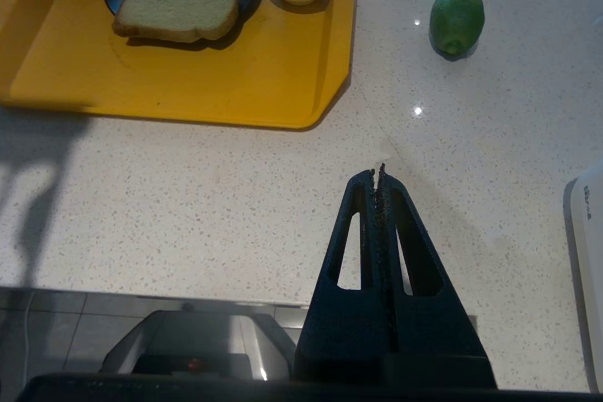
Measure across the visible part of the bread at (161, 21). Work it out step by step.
Real span ≈ 13.7 cm
Endpoints: (114, 21), (235, 21)
Apparent span = 235 − 114 = 121 px
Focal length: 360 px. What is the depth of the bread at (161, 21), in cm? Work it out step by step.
Depth = focal length × real span / apparent span = 360 × 13.7 / 121 = 40.8 cm
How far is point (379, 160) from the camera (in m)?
0.39
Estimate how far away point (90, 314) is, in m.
1.04
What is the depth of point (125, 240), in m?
0.35
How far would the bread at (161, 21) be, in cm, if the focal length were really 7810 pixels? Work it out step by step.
Depth = focal length × real span / apparent span = 7810 × 13.7 / 121 = 884.3 cm
